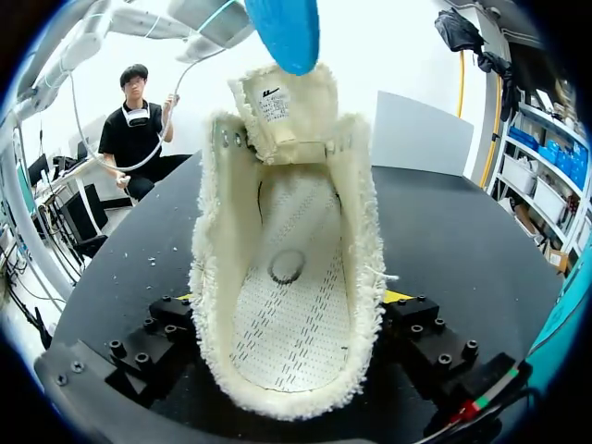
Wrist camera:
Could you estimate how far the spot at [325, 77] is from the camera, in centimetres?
Depth: 11.0 centimetres.
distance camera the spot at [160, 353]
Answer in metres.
Roughly 0.041 metres.
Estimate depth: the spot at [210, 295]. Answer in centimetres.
Maybe 6.5 centimetres.
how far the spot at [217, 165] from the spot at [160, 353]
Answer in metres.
Somewhere around 0.087 metres.
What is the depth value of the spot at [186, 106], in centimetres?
It's 117.2 centimetres away.
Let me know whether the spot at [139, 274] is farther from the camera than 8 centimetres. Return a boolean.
true
